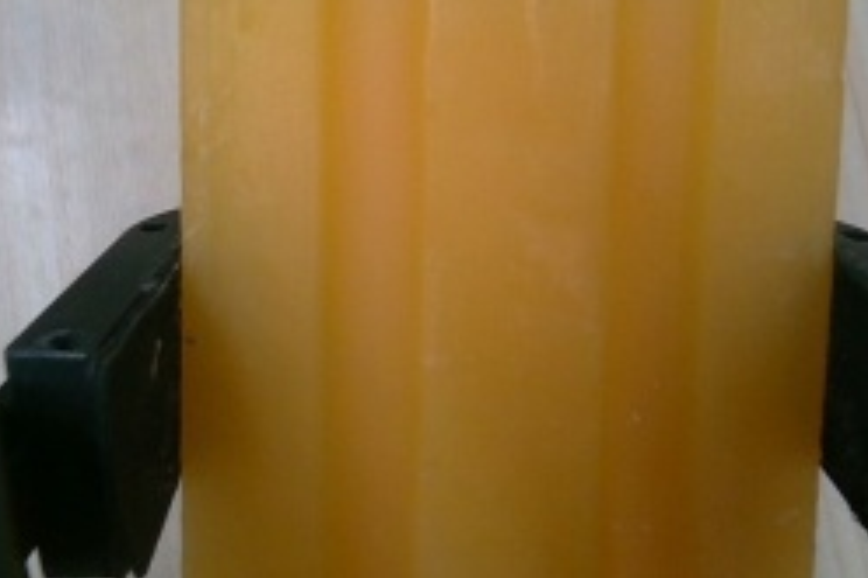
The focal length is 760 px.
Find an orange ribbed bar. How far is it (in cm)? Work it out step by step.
Location: (509, 208)
Edge pixels: (183, 241), (831, 241)
Apparent size = 831 - 183 = 648 px
True size ~ 6.5 cm
Depth = focal length * true size / apparent size = 760 * 6.5 / 648 = 7.6 cm
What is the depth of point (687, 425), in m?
0.07
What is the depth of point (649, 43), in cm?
7.4
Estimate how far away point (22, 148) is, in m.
0.20
